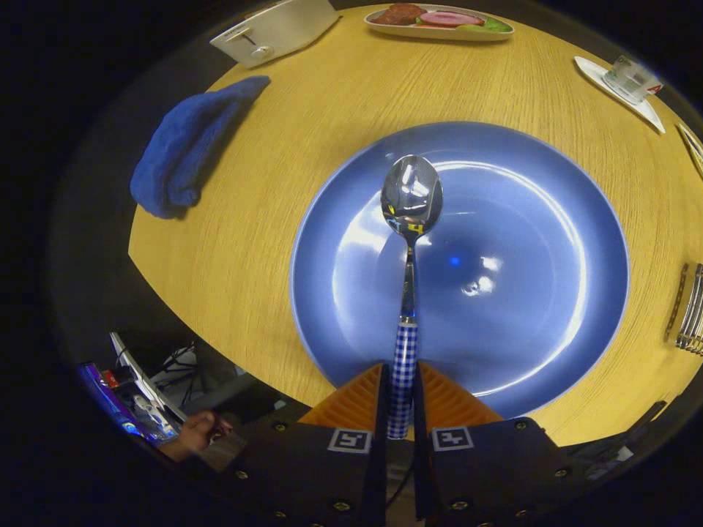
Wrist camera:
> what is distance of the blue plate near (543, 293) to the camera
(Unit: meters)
0.111 meters
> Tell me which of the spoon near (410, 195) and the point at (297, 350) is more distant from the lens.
the point at (297, 350)
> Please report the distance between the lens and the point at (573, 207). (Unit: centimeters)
9.6 centimeters
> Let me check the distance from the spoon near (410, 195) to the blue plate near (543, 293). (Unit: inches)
4.2 inches
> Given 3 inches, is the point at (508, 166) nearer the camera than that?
no
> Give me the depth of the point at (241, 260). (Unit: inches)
7.6 inches
